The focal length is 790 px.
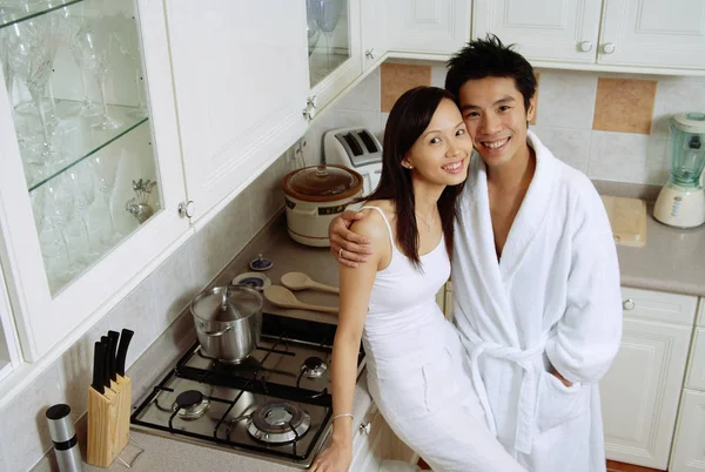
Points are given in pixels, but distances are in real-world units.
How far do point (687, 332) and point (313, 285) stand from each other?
4.10 ft

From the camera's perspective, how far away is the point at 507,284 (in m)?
2.03

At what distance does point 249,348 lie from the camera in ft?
6.57

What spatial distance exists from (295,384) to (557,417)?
71 cm

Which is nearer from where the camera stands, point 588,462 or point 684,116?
point 588,462

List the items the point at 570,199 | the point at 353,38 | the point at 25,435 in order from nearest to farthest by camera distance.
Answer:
the point at 25,435 < the point at 570,199 < the point at 353,38

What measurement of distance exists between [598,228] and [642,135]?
3.69ft

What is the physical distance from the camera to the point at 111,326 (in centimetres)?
184

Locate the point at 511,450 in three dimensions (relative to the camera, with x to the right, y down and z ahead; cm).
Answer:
(42, 57, 210)

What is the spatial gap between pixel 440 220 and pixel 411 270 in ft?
0.74

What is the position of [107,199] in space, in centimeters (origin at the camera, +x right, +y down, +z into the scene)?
(-41, -6, 134)

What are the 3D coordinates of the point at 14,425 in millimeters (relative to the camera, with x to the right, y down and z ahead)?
(-670, 376, 1570)

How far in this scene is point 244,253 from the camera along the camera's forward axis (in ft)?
8.22

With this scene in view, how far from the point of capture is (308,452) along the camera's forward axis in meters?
1.70

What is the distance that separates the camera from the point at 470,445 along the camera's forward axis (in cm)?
186

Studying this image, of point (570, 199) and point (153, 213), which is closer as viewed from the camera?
point (153, 213)

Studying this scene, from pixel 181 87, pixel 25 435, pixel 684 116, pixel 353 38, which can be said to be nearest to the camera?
pixel 181 87

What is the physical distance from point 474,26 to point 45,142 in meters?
1.72

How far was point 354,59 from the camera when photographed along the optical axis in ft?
7.48

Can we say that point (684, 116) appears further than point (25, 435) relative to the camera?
Yes

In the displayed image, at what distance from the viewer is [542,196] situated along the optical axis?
193 centimetres

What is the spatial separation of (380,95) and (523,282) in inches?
52.5

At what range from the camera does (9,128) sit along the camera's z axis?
1.00 m
